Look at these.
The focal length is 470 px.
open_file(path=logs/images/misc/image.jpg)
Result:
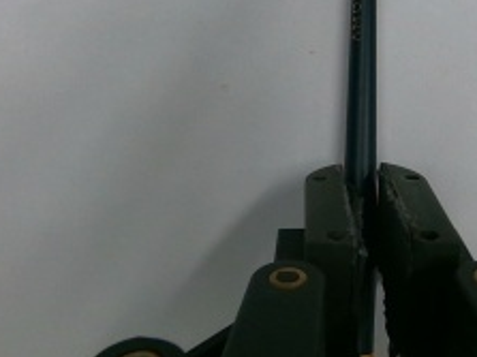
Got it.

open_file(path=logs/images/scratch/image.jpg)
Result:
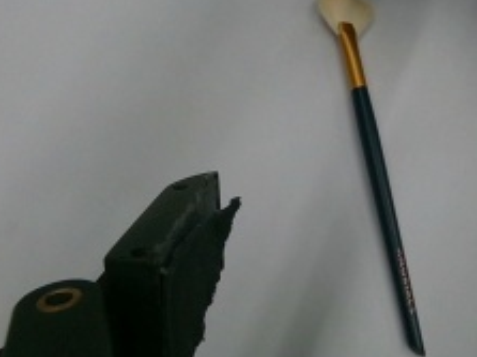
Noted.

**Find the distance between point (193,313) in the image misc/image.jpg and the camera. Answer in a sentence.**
Point (193,313) in the image misc/image.jpg lies at roughly 11cm from the camera.

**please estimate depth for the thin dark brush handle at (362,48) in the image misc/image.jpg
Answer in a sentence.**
Judging by eye, the thin dark brush handle at (362,48) in the image misc/image.jpg is 11cm from the camera.

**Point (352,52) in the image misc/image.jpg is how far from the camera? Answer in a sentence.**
The distance from the camera to point (352,52) in the image misc/image.jpg is 11cm.

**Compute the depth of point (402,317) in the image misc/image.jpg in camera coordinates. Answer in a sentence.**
The range from the camera to point (402,317) in the image misc/image.jpg is 7cm.

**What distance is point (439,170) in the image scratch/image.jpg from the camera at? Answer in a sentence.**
Seen from the camera, point (439,170) in the image scratch/image.jpg lies at a depth of 19cm.

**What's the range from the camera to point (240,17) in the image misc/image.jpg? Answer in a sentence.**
Along the camera's viewing axis, point (240,17) in the image misc/image.jpg is 12cm out.

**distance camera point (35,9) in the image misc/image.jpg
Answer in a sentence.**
The depth of point (35,9) in the image misc/image.jpg is 12cm.

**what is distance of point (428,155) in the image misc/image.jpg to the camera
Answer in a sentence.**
Seen from the camera, point (428,155) in the image misc/image.jpg lies at a depth of 11cm.

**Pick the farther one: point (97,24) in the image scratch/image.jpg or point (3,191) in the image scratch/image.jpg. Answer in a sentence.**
Between point (97,24) in the image scratch/image.jpg and point (3,191) in the image scratch/image.jpg, the greater distance from the camera belongs to point (97,24) in the image scratch/image.jpg.

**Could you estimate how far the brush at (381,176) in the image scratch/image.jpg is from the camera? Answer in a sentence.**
The range from the camera to the brush at (381,176) in the image scratch/image.jpg is 18cm.

